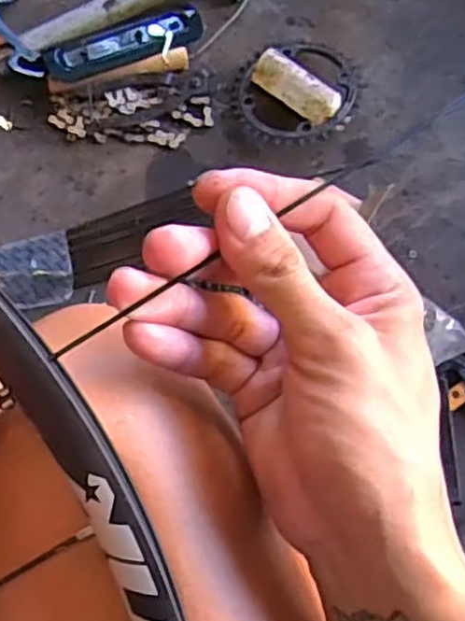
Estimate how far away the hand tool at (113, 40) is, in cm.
76.6
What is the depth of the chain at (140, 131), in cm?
76.1
